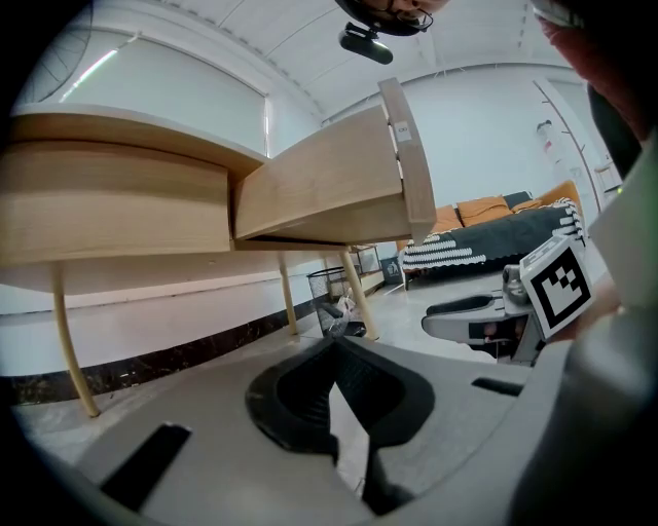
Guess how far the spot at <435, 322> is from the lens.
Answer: 0.5 ft
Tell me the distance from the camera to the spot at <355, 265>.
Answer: 6.1 ft
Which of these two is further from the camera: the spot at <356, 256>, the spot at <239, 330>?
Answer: The spot at <356, 256>
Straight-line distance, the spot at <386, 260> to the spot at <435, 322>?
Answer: 5.3 ft
